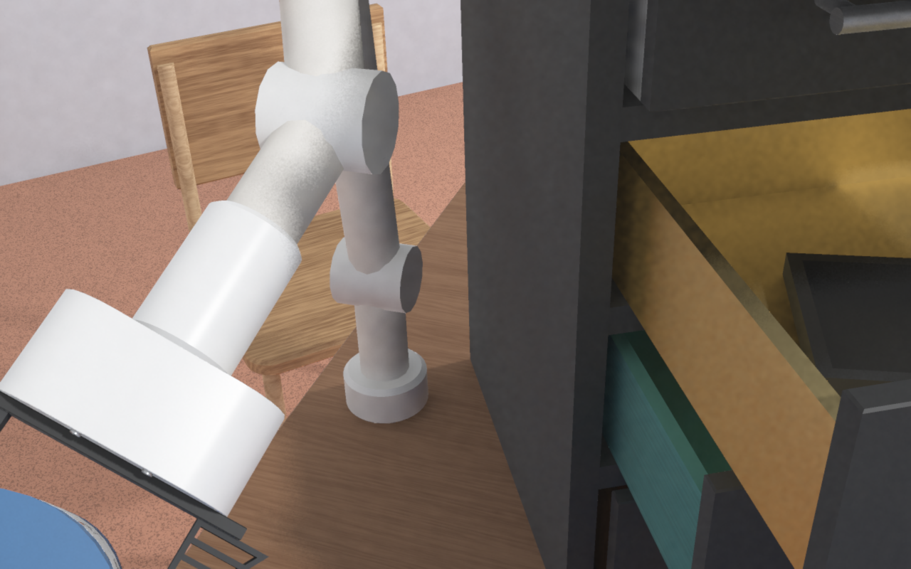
<question>Seen from the camera, which is farther off, the spot at 398,412 or the spot at 606,72?</question>
<answer>the spot at 398,412</answer>
<question>From the camera, how far is the spot at 431,89?</question>
<answer>about 3.740 m</answer>
<question>The spot at 657,43 — depth?</question>
<answer>about 0.440 m</answer>
<question>What is the depth value of the spot at 539,11?</question>
<answer>about 0.518 m</answer>
